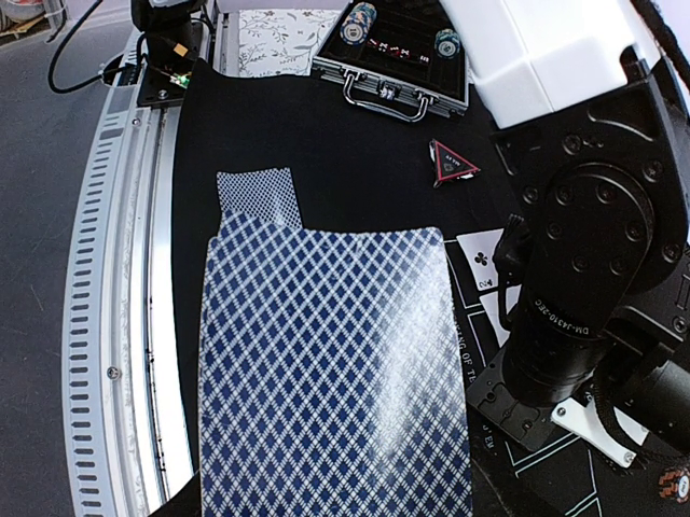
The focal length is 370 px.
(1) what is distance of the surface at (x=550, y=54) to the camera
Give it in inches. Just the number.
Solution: 3.1
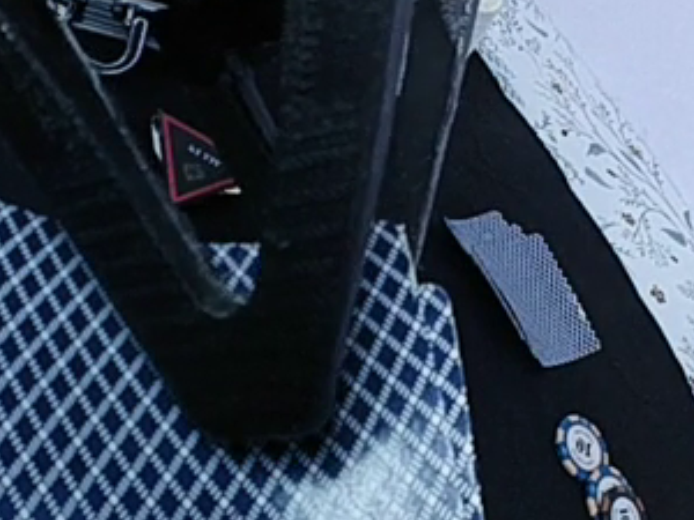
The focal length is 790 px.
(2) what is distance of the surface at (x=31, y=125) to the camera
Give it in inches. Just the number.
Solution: 2.9
